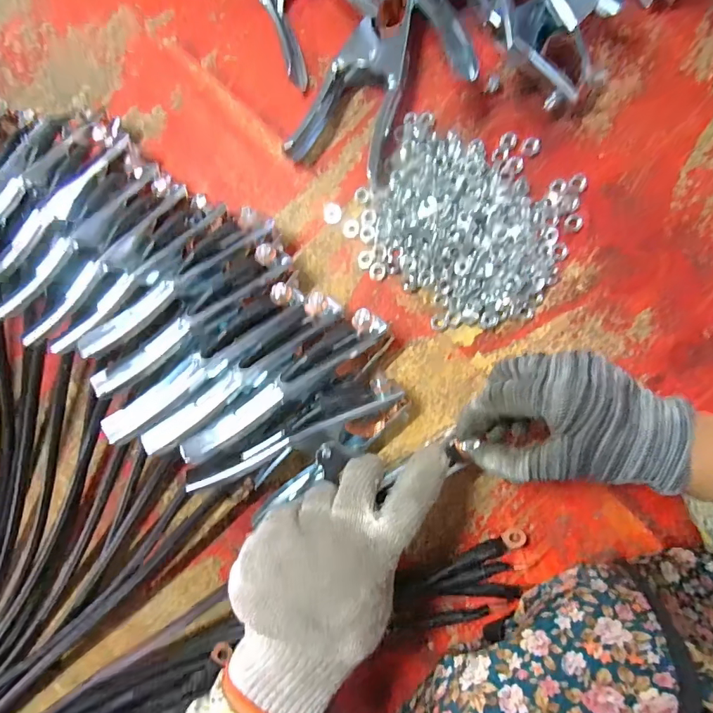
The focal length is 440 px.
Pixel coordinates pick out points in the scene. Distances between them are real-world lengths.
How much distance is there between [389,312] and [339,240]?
73 mm

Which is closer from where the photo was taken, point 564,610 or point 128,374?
point 564,610

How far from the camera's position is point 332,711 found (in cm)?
35.3

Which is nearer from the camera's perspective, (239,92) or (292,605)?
(292,605)

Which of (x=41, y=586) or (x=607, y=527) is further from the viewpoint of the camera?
(x=41, y=586)

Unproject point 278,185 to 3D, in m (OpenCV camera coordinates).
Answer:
(-0.066, -0.144, 0.372)

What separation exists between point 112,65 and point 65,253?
7.53 inches

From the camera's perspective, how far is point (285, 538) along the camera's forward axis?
25.9 centimetres

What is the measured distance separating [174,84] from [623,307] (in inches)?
16.26

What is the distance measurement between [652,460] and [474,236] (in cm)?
18.1

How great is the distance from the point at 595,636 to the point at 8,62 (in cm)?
63.5

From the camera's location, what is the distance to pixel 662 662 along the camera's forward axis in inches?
8.24

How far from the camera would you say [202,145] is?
0.383m

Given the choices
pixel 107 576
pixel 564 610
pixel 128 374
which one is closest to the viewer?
pixel 564 610

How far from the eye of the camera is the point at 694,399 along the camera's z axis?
0.318 meters

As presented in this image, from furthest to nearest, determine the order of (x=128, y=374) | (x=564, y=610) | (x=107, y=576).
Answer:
(x=107, y=576), (x=128, y=374), (x=564, y=610)

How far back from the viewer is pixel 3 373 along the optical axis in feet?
1.262

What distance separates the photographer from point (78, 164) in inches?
14.20

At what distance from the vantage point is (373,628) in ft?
0.825

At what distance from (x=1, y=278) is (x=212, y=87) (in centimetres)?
23.0

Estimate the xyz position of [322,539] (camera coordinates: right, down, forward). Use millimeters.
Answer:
(-20, 105, 254)

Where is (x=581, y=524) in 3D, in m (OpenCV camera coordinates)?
(0.166, 0.124, 0.327)

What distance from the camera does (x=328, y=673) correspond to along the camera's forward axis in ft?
0.797
